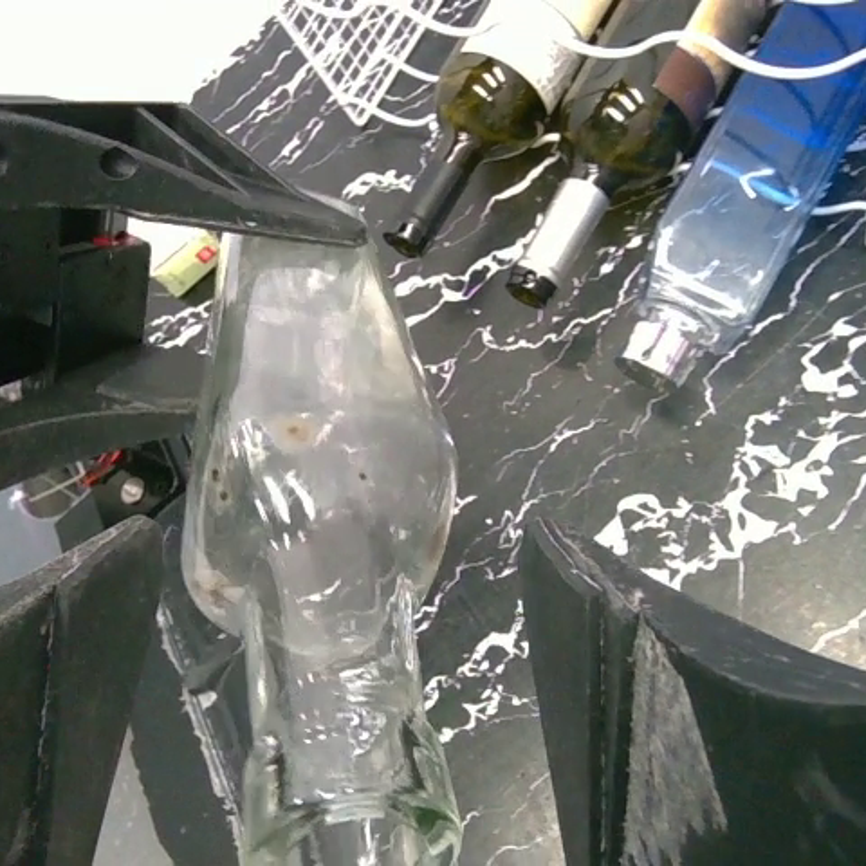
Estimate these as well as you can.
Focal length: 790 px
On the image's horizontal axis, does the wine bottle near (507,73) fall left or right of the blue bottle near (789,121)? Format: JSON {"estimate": "left"}
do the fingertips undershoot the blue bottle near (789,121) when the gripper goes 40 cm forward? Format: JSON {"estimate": false}
